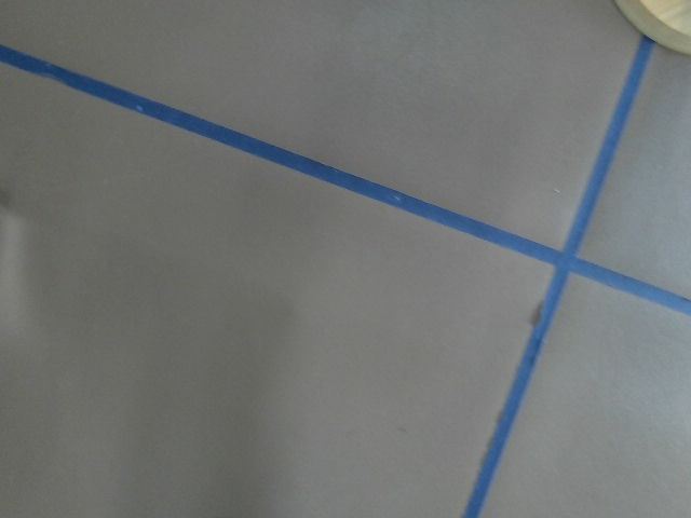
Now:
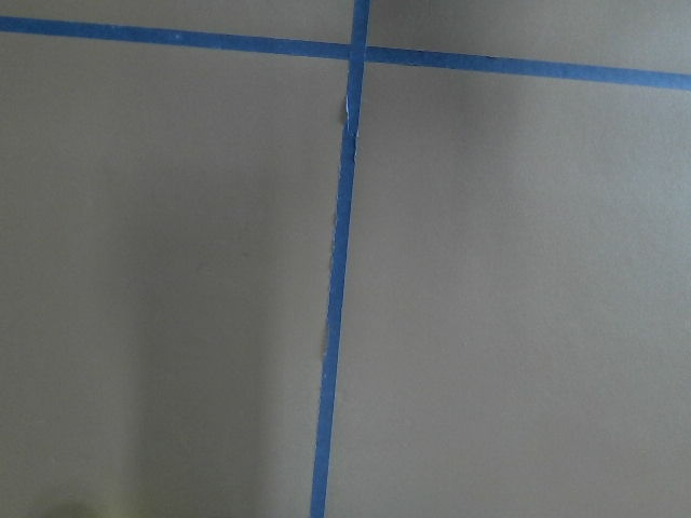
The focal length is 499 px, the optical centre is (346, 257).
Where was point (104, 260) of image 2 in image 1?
[258, 399]
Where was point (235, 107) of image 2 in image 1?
[434, 281]
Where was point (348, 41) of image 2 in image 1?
[559, 248]
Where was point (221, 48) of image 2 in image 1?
[436, 220]
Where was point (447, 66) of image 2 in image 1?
[645, 297]
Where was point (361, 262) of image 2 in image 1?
[513, 466]
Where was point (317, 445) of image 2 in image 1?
out of view
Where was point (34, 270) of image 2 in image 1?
[181, 391]
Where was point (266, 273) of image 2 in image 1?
[417, 453]
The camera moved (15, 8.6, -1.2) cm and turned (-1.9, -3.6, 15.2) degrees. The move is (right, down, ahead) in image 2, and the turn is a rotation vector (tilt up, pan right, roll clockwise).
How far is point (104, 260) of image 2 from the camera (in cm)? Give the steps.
Same point in image 1: (258, 399)
Lens distortion: small
Corrected for the turn = (258, 399) rotated by (1.9, 3.6, -15.2) degrees = (328, 394)
Shift in x = 328 - 104 = 224 px
Pixels from centre = 328 - 346 = -18 px
Depth = (focal length * move right - pixels from centre * move ahead) / shift = (499 * 15 - (-18) * (-1.2)) / 224 = (7485 - 21.6) / 224 = 7463.4 / 224 = 33.3 cm
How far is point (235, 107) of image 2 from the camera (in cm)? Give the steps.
Same point in image 1: (434, 281)
Lens distortion: small
Corrected for the turn = (434, 281) rotated by (1.9, 3.6, -15.2) degrees = (467, 236)
Shift in x = 467 - 235 = 232 px
Pixels from centre = 467 - 346 = 121 px
Depth = (focal length * move right - pixels from centre * move ahead) / shift = (499 * 15 - 121 * (-1.2)) / 232 = (7485 - (-145.2)) / 232 = 7630.2 / 232 = 32.9 cm
